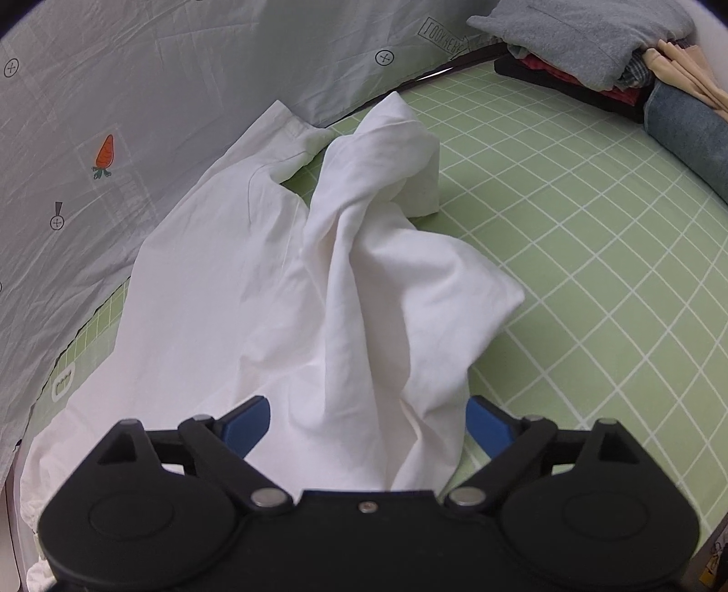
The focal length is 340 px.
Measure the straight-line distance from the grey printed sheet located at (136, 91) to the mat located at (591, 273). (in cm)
57.0
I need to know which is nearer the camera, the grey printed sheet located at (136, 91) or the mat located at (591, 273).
mat
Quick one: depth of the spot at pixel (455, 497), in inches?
2.2
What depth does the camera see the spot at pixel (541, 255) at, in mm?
265
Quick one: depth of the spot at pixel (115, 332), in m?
0.375
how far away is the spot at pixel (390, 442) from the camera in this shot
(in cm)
19.2
